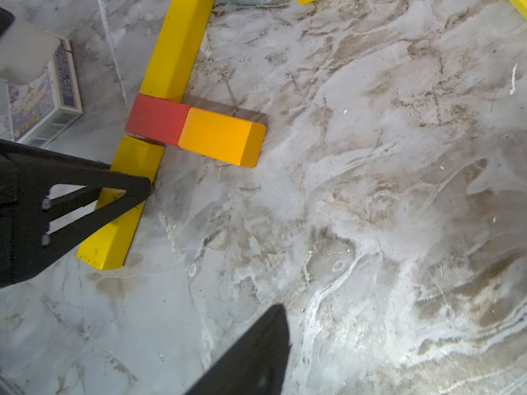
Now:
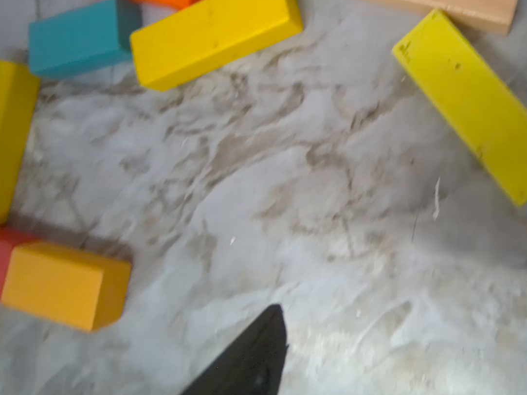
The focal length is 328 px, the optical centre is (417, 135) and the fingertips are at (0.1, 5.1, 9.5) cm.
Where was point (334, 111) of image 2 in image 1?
[432, 15]
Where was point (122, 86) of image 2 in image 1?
[272, 4]
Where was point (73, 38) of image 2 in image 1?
out of view
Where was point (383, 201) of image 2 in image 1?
[468, 82]
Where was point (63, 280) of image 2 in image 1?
[223, 127]
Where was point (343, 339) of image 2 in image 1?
[428, 187]
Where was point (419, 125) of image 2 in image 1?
[501, 24]
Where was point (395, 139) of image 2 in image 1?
[481, 35]
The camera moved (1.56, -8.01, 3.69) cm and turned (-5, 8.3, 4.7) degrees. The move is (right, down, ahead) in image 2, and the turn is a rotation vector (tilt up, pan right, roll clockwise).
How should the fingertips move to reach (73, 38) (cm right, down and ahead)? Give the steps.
Same point in image 1: out of view, so can't triangulate
Depth ≈ 18.4 cm
Right of the camera ≈ -19.4 cm
Down from the camera ≈ -5.1 cm
Offset = (right, down, depth) - fingertips = (-19.4, -5.1, 18.4) - (0.1, 5.1, 9.5) = (-19.5, -10.2, 8.9) cm
Would closing now pinch that exact spot? no
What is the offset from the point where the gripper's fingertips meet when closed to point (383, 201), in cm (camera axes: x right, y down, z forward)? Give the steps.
Same point in image 1: (468, 82)
Lens distortion: small
Corrected for the turn = (468, 82) rotated by (5, -8.3, -4.7) degrees = (415, 51)
Shift in y = 51 - 201 = -150 px
Pixels from centre = 51 - 135 = -84 px
Depth = (focal length × move down - pixels from centre × move ahead) / shift = (328 × (-8.01) - (-84) × 3.69) / (-150) = (-2627.28 - (-309.96)) / (-150) = -2317.32 / (-150) = 15.4 cm
Right of the camera ≈ -1.6 cm
Down from the camera ≈ 2.9 cm
Offset = (right, down, depth) - fingertips = (-1.6, 2.9, 15.4) - (0.1, 5.1, 9.5) = (-1.7, -2.2, 5.9) cm
Would closing now pinch that exact spot? no
